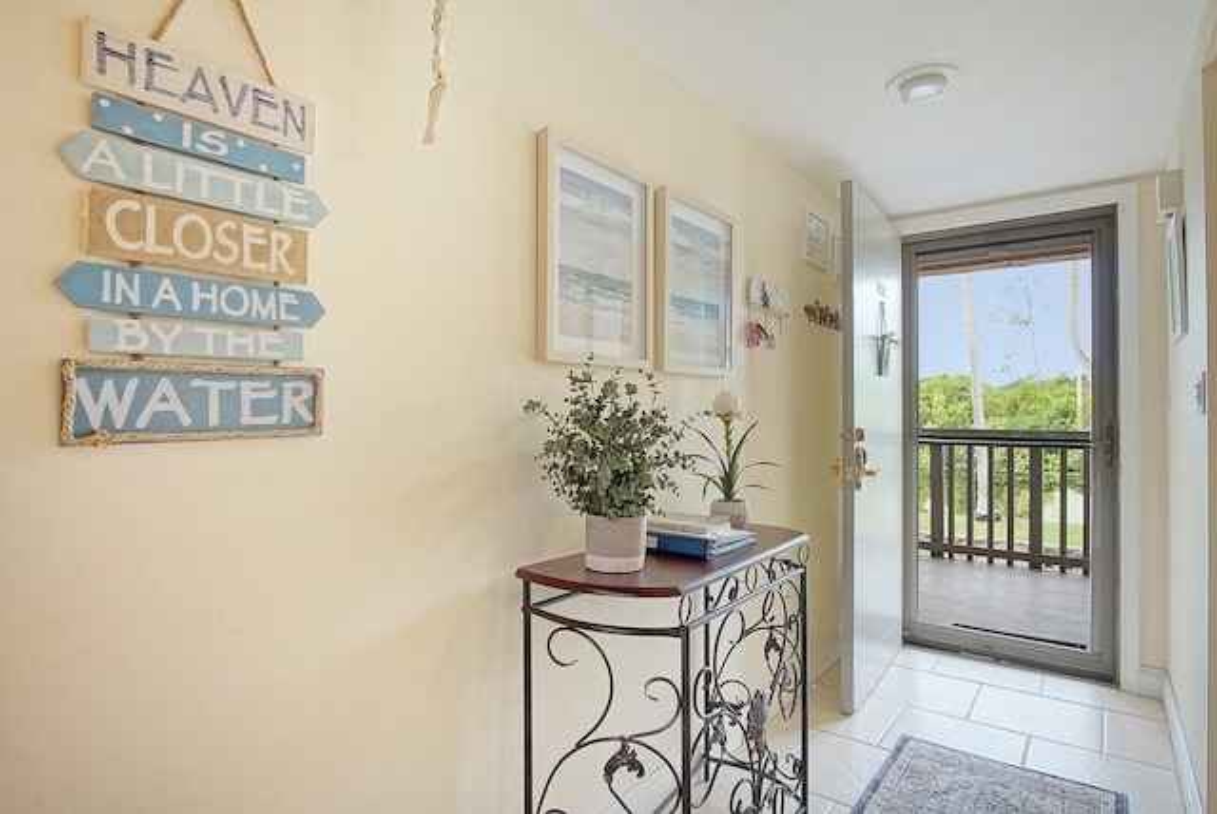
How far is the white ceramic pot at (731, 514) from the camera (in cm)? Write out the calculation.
Edges: (710, 513), (749, 513)
Actual size ≈ 10.8 cm
Apparent size = 749 - 710 = 39 px
Focal length ≈ 680 px
Depth = focal length × actual size / apparent size = 680 × 10.8 / 39 = 188.3 cm
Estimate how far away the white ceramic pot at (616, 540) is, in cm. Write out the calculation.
Edges: (584, 544), (646, 544)
Actual size ≈ 13.0 cm
Apparent size = 646 - 584 = 62 px
Depth = focal length × actual size / apparent size = 680 × 13.0 / 62 = 142.6 cm
